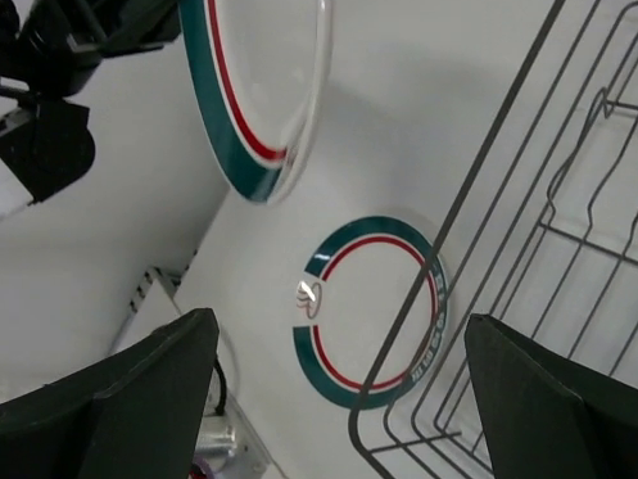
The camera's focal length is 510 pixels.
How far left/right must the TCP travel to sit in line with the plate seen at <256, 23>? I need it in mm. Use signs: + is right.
-42
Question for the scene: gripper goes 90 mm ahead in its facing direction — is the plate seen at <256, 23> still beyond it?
Yes.
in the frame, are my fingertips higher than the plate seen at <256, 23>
No.
